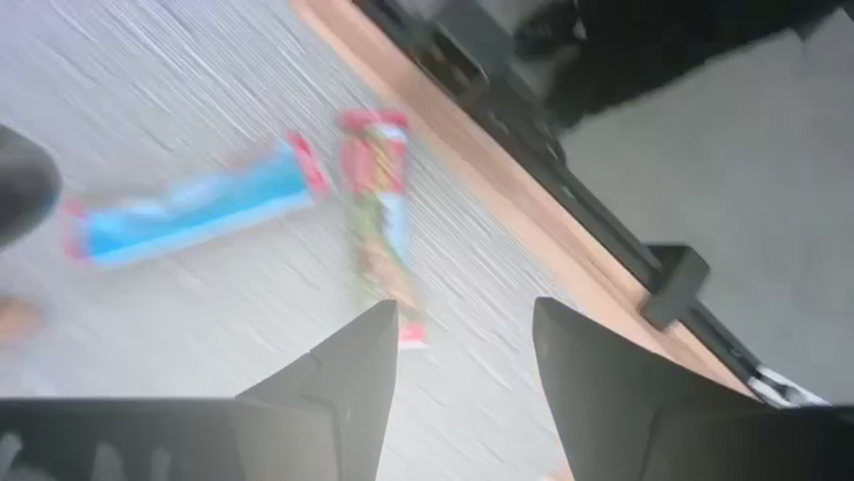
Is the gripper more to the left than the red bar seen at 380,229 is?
no
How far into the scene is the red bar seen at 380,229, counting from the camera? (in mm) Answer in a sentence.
Measured from the camera, the red bar seen at 380,229 is 263 millimeters away.
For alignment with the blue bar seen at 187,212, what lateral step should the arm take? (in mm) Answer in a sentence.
Relative to the jaws, the side-to-side position of the blue bar seen at 187,212 is 153 millimeters left.
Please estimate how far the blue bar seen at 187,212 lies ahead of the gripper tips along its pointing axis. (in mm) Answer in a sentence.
Projected onto the approach axis, the distance from the fingertips to the blue bar seen at 187,212 comes to 146 millimeters.
